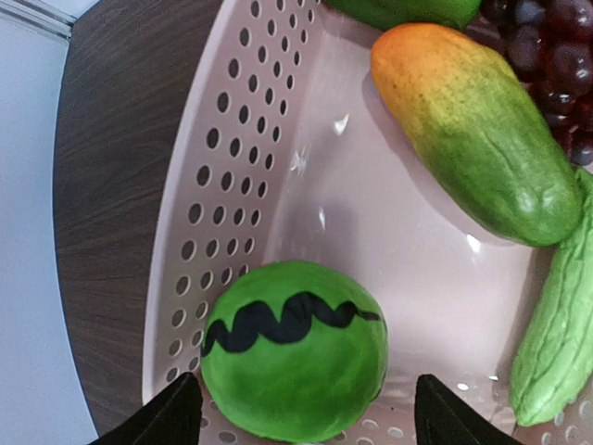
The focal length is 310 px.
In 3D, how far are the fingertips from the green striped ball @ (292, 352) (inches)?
My estimate: 0.6 inches.
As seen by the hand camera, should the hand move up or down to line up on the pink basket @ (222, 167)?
Go up to aim at the pink basket @ (222, 167).
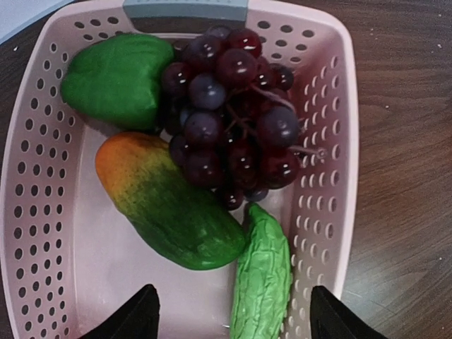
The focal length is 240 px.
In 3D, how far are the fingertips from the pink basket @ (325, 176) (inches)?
My estimate: 3.5 inches.
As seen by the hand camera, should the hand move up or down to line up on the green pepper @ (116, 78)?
Go up to aim at the green pepper @ (116, 78).
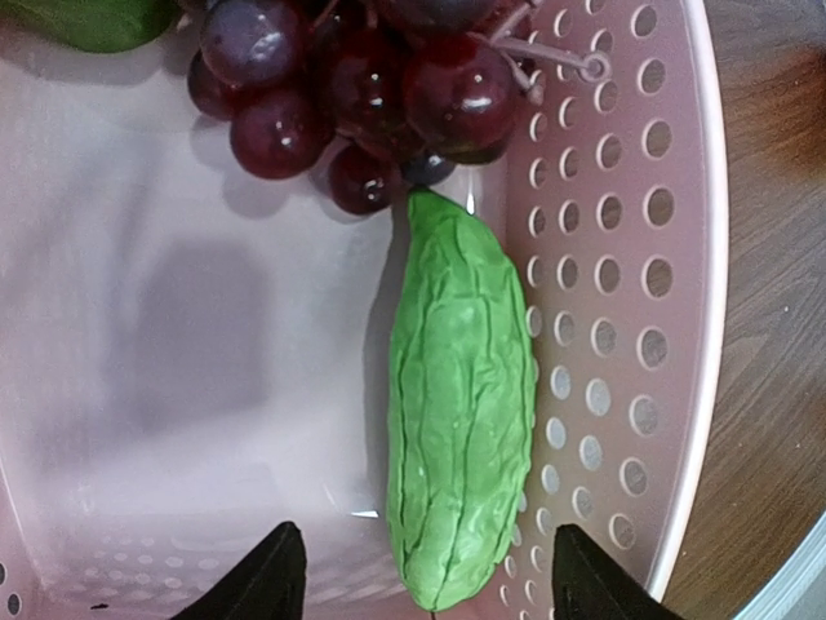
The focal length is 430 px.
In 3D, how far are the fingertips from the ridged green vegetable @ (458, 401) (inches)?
My estimate: 1.4 inches.
